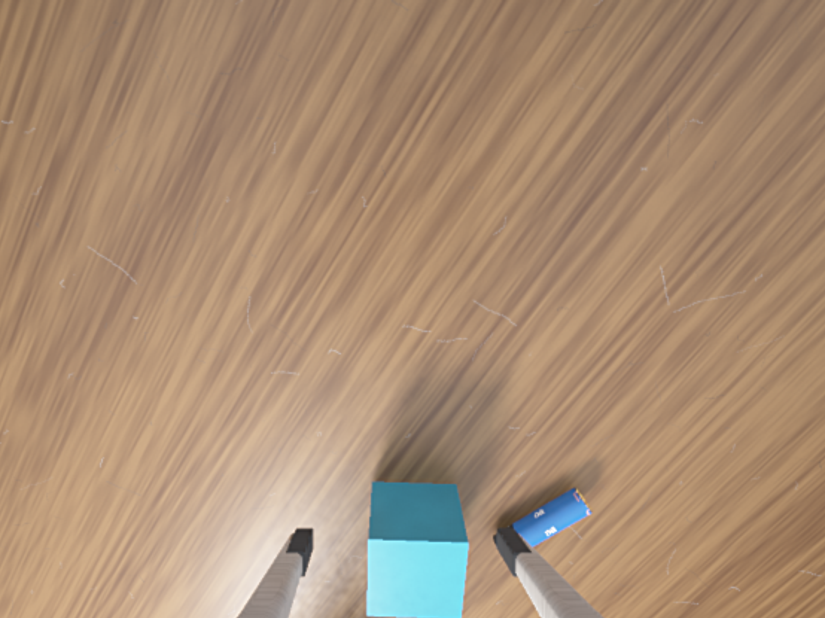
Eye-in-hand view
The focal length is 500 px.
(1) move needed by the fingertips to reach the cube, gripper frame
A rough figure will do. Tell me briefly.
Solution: Roughly 1 cm right, 3 cm down and 5 cm forward.
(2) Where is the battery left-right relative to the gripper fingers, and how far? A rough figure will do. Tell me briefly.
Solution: Best guess: 8 cm right.
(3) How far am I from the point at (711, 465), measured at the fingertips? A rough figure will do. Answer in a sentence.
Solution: It measures 18 cm.
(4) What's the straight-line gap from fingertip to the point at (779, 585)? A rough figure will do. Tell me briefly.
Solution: 25 cm in a straight line.
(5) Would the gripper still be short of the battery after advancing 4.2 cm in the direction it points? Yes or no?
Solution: yes
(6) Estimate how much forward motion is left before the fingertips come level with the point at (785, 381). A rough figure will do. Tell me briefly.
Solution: Looks like 7 cm.
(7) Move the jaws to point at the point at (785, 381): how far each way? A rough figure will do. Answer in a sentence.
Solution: Move 18 cm right and 5 cm up.
